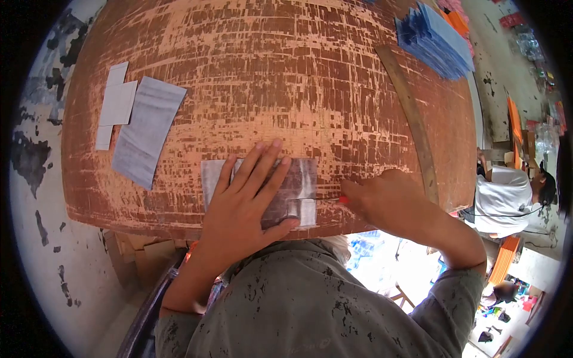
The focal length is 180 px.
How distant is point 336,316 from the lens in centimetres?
20.5

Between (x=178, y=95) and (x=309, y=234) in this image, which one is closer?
(x=178, y=95)

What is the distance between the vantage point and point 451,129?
1.033 ft

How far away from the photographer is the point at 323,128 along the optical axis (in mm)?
268

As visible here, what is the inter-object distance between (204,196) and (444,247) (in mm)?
374

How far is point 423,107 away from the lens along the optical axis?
29.7cm

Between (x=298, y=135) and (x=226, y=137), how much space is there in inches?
4.12

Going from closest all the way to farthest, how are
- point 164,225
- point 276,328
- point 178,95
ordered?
1. point 276,328
2. point 178,95
3. point 164,225

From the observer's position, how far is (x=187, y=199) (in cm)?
24.6

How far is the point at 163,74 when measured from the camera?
8.19 inches

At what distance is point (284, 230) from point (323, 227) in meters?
0.068

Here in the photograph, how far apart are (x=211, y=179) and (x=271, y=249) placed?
21.9 centimetres

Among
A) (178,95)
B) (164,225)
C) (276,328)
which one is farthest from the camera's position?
(164,225)

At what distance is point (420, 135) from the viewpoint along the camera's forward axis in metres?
0.299

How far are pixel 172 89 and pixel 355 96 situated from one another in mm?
292

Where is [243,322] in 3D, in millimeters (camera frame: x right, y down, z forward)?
(-69, 207, 195)

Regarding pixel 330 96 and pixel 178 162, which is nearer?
pixel 178 162

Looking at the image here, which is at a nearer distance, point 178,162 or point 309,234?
point 178,162

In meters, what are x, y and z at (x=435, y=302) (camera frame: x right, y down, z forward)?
(0.236, 0.206, 0.174)

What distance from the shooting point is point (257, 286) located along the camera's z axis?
0.897 ft

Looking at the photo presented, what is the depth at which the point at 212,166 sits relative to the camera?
245 millimetres

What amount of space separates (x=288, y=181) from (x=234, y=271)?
30.5cm

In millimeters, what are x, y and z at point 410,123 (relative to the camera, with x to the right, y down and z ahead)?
(233, -105, 293)
